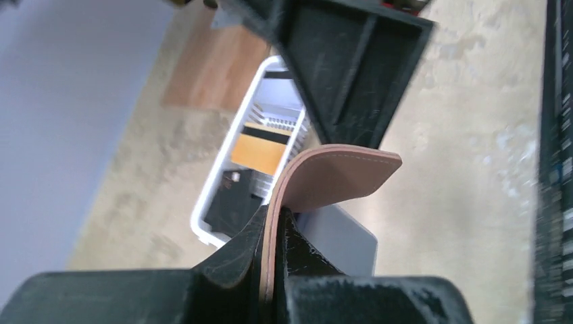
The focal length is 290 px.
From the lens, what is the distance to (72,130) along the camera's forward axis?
0.559 metres

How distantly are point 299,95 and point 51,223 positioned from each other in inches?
24.84

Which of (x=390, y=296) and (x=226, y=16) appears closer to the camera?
(x=390, y=296)

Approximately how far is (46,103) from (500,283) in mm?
716

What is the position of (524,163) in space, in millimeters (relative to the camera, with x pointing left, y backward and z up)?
(-220, -272, 1)

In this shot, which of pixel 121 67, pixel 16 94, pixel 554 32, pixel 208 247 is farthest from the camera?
pixel 121 67

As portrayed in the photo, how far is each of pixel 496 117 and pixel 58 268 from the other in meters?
0.754

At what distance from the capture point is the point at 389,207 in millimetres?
315

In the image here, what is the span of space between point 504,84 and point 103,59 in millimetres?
689

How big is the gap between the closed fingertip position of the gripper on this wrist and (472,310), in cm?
22.3

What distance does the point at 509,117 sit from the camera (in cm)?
29.1

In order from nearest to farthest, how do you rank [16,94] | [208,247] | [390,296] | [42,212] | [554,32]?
[390,296], [554,32], [208,247], [16,94], [42,212]

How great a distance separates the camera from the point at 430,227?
29.0 cm

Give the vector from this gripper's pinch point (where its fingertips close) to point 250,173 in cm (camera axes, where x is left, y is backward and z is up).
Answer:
(4.5, -22.7, 1.3)

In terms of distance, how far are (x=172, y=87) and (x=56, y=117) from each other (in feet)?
0.709

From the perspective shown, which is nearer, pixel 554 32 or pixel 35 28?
pixel 554 32

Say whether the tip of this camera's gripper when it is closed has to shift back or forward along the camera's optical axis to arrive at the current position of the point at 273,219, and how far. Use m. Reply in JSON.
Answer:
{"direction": "back", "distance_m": 0.048}

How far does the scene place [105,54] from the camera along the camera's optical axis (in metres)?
0.592

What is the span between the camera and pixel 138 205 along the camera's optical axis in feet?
1.684

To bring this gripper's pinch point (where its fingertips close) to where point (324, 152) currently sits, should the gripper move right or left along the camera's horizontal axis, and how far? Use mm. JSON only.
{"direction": "right", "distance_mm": 21}

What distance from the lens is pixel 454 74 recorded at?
332 mm

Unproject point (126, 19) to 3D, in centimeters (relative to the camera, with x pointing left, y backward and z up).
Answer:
(35.3, -61.7, 31.1)

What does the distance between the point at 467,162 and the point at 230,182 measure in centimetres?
27.9

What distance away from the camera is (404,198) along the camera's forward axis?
1.019ft

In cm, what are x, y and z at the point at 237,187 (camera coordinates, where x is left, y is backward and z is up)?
(7.0, -37.8, -3.0)

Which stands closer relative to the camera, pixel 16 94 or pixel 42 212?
pixel 16 94

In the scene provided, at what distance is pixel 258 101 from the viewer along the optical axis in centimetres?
41.9
